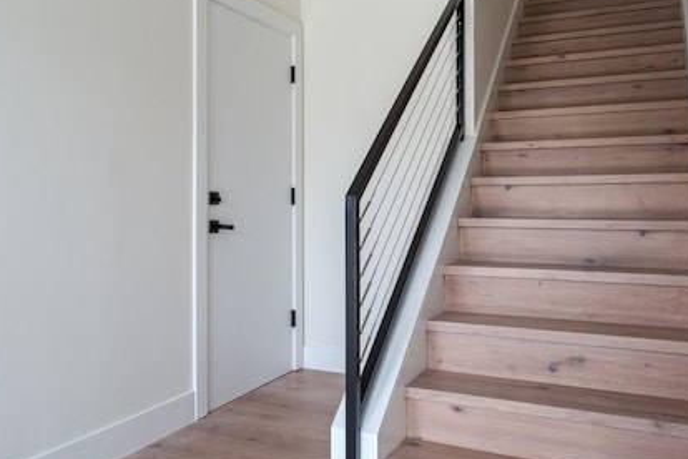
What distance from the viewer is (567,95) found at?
11.4 ft

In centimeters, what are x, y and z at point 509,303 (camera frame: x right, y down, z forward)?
(61, 27, 251)

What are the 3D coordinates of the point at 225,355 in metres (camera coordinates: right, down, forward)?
(-0.59, 0.62, 3.19)

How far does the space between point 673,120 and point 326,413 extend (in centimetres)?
208

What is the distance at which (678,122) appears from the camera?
3.11 m

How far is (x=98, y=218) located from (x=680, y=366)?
200 cm

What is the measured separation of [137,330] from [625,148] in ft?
7.34

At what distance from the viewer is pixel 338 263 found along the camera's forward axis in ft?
12.6

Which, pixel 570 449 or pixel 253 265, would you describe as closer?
pixel 570 449

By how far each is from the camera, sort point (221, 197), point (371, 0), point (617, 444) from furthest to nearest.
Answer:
point (371, 0) > point (221, 197) > point (617, 444)

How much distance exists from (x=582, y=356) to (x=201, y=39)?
80.2 inches

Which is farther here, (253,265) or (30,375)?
(253,265)

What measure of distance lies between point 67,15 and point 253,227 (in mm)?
1520

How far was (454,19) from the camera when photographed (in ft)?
10.3

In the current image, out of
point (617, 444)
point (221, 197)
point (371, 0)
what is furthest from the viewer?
point (371, 0)

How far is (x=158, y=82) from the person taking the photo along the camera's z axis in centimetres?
265

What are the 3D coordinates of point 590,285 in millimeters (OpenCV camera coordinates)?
(859, 192, 2399)

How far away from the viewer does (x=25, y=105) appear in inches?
80.3

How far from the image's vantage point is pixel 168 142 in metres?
2.72

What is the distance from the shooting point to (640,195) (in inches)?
107

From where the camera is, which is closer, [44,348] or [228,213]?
[44,348]

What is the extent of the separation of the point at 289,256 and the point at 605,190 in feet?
5.70

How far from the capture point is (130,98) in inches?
98.3
